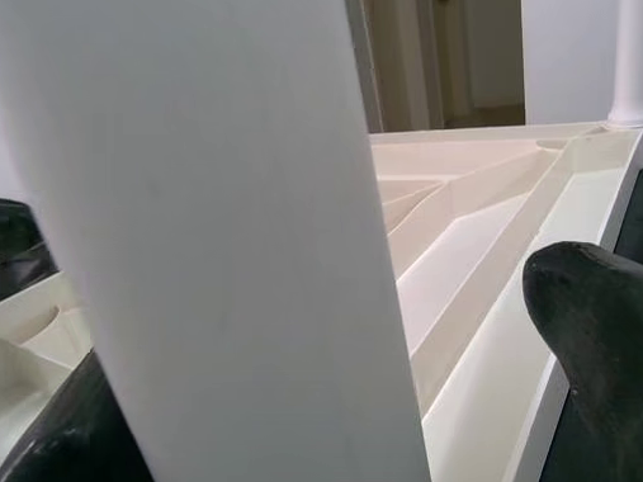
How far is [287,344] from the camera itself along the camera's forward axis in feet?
0.194

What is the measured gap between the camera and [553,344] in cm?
8.6

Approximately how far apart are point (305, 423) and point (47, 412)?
3.2 centimetres

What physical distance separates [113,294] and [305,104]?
3.1 cm

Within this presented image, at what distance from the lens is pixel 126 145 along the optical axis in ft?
0.176

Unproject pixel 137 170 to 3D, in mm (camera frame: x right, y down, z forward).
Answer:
(-19, -7, 54)

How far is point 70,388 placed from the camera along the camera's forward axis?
0.217 feet

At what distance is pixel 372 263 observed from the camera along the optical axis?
0.064m

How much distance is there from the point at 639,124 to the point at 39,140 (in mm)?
495

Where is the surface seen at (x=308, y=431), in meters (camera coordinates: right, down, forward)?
(-0.001, 0.023, 0.061)

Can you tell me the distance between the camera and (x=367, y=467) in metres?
0.065

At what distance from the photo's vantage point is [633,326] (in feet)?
0.217

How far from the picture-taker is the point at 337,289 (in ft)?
0.203

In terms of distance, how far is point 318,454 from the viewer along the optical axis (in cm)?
6.2

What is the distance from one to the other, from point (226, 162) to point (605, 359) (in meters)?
0.057

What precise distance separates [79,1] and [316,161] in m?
0.028

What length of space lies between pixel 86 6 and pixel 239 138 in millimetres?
19

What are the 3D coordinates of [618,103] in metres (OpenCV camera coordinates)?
(0.261, -0.121, 0.445)
